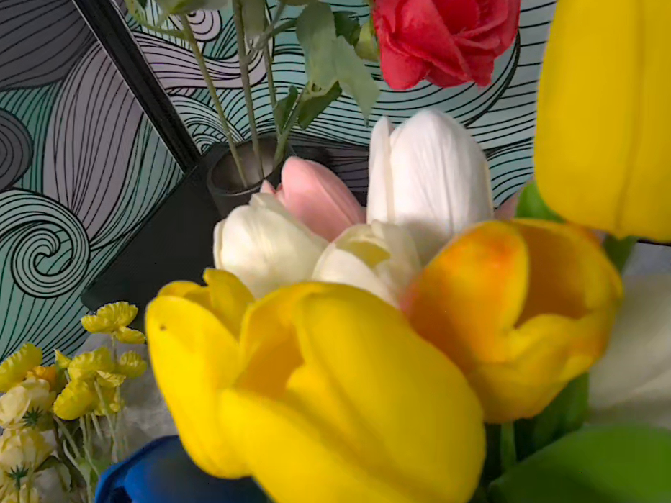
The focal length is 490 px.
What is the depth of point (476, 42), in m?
0.209
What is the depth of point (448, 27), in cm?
20.1
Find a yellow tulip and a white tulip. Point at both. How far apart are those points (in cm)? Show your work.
Yellow tulip: at (644, 62), depth ≈ 6.7 cm
White tulip: at (428, 163), depth ≈ 12.1 cm
Offset in the image plane ≈ 1.6 cm
Depth offset = 12.1 - 6.7 = 5.4 cm
Distance = √(offset in the image plane² + depth offset²) = √(1.6² + 5.4²) = 5.6 cm
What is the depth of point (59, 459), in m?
0.480
